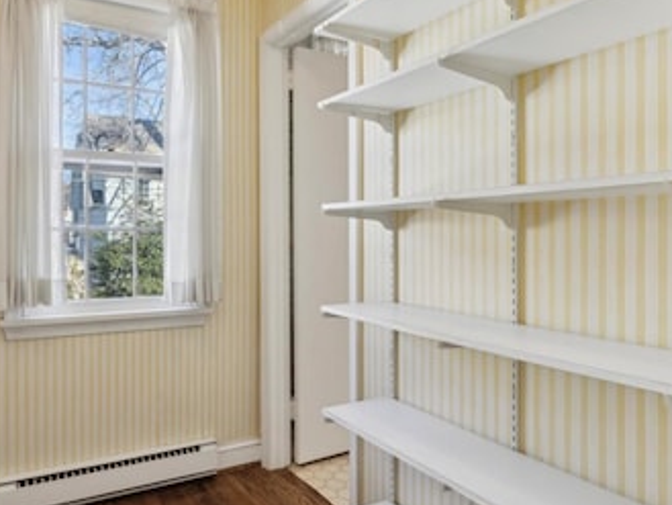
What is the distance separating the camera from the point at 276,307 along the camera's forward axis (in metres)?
2.70

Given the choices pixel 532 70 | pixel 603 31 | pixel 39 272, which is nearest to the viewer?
pixel 603 31

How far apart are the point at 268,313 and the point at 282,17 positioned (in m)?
1.55

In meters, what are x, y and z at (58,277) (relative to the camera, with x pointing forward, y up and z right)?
(2.14, -0.11, -1.31)

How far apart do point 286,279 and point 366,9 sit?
152 cm

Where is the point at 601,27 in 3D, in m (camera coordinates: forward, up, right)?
(1.20, 0.50, 0.56)

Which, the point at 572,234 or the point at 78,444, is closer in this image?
the point at 572,234

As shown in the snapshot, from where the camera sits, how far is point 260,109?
8.72ft

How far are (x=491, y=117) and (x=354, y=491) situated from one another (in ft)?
4.91

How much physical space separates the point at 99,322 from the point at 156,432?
63cm

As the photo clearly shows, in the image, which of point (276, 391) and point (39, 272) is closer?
point (39, 272)

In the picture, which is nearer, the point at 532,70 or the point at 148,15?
the point at 532,70

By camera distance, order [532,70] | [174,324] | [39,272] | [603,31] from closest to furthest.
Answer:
[603,31]
[532,70]
[39,272]
[174,324]

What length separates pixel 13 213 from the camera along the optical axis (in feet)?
6.32

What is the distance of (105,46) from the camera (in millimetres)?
2289

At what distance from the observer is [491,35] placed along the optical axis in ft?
3.91

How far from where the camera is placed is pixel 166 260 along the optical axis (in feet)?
8.09

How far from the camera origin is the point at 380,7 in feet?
5.20

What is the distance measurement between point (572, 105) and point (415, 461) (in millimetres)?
1015

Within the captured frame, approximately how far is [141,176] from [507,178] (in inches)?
68.7

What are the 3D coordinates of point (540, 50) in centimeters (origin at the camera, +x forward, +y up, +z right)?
(131, 50, 48)

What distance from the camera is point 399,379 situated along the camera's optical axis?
1.91 metres

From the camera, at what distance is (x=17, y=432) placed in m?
2.03
